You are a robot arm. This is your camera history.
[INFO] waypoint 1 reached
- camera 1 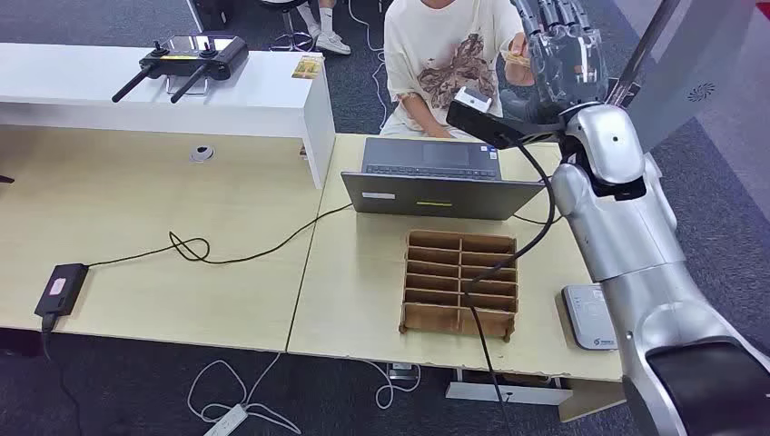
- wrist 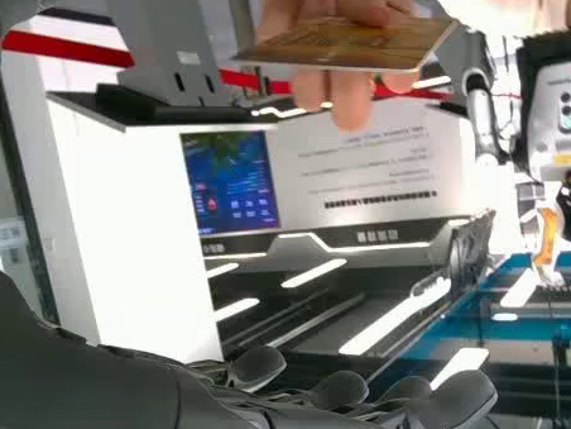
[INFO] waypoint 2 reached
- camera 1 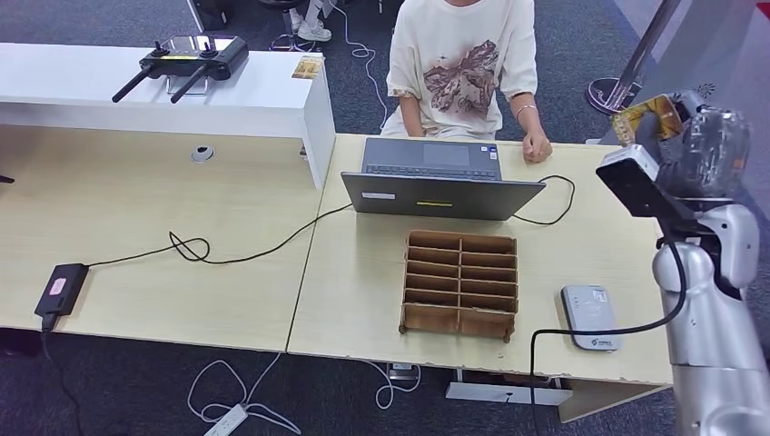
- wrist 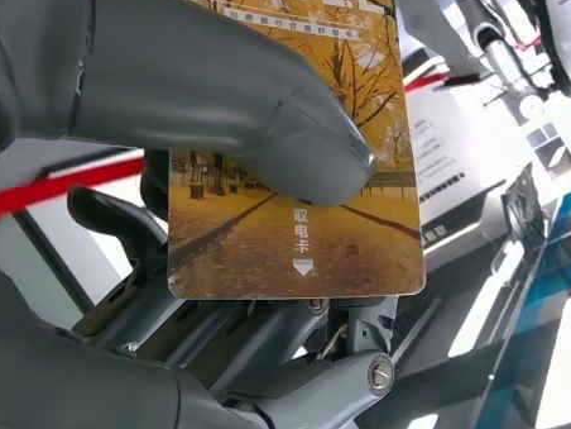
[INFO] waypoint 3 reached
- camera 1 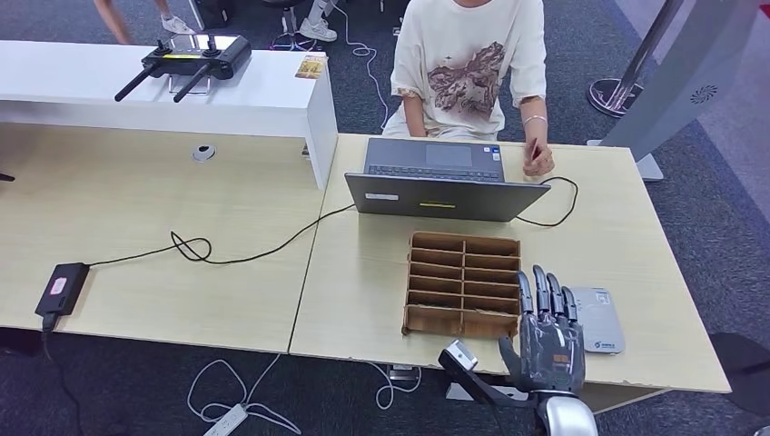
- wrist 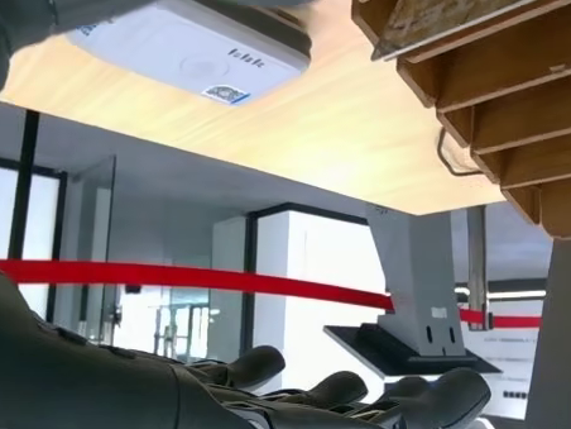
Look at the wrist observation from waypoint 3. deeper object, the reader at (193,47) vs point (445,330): point (445,330)
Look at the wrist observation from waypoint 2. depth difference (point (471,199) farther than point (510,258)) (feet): 7
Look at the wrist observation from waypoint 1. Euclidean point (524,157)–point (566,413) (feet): 3
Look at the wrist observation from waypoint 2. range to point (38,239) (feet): 11
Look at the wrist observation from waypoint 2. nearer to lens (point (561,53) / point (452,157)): point (561,53)
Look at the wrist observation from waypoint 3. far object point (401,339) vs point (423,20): point (401,339)
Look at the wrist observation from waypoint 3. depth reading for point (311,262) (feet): 11
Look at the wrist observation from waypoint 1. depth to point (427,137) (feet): 20
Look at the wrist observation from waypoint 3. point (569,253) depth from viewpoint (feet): 1
